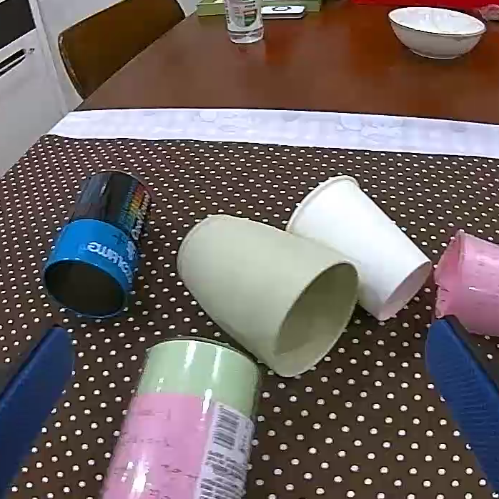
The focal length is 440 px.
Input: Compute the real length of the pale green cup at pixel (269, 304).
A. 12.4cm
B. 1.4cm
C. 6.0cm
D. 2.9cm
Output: A
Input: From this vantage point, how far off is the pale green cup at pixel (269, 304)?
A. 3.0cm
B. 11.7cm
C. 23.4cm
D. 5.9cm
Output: C
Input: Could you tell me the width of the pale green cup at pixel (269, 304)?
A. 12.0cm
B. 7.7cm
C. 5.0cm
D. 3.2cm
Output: B
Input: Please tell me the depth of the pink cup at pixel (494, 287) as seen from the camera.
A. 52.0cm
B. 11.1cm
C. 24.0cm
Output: C
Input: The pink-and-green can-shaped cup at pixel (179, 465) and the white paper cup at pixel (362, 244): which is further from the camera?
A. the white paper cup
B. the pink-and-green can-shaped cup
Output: A
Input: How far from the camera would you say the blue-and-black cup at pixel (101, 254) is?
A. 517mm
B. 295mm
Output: B
